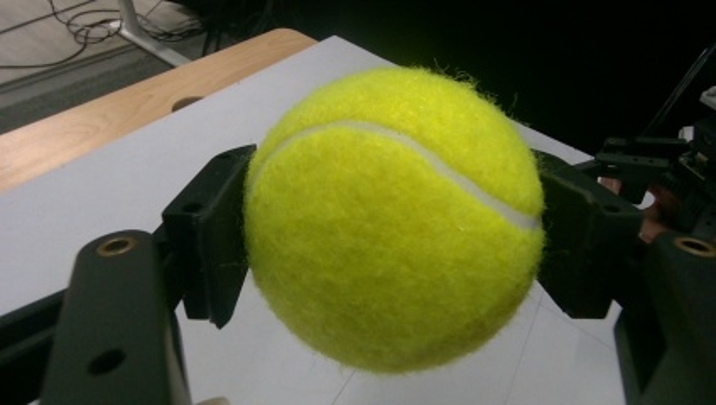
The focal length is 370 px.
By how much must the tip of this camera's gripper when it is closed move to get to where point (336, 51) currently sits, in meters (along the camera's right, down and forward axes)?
(-0.035, -0.217, 0.428)

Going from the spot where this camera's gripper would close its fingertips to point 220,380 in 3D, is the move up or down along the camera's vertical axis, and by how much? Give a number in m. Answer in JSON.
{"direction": "down", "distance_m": 0.113}

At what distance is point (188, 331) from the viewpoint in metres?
0.24

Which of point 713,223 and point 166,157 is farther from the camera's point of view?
point 166,157

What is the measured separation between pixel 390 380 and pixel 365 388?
0.02 metres

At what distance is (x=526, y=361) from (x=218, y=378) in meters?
0.21

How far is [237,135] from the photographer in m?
0.37

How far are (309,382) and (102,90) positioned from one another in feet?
5.53

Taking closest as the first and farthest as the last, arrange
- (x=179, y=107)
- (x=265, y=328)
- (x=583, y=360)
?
(x=265, y=328) → (x=583, y=360) → (x=179, y=107)

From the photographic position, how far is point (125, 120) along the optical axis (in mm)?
397

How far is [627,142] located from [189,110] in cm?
42.0

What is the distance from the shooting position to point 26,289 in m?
0.24

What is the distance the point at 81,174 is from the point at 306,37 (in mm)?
402

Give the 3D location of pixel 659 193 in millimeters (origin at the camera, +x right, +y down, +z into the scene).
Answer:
(254, -8, 306)

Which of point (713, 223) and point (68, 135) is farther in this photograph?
point (68, 135)

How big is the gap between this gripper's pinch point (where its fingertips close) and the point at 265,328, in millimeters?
178

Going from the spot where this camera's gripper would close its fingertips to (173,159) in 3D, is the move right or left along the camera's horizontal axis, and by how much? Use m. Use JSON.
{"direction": "left", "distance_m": 0.174}

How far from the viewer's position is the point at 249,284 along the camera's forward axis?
0.27 meters

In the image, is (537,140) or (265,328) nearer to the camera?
(265,328)

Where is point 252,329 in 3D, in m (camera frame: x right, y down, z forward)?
(-0.070, 0.085, 0.245)

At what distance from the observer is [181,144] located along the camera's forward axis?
1.149 feet

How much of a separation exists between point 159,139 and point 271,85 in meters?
0.15

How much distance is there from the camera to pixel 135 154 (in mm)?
332

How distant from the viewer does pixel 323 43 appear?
0.55 meters

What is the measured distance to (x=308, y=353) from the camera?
241mm

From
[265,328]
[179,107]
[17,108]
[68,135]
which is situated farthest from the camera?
[17,108]

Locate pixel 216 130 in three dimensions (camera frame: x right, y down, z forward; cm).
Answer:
(-14.3, -7.3, 37.2)
